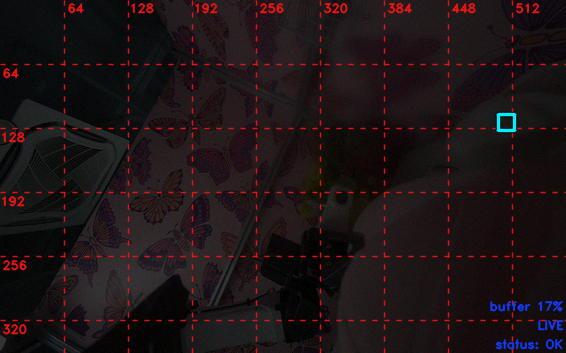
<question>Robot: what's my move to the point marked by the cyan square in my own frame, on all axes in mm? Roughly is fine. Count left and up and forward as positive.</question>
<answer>-259, 36, 167</answer>
